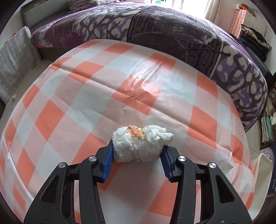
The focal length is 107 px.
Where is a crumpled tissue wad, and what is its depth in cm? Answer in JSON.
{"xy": [140, 144], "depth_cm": 9.2}
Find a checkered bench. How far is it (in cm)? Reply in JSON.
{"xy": [86, 96], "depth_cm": 14.5}
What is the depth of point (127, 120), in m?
0.133
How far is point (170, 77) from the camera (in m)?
0.178
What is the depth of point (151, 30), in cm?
21.8
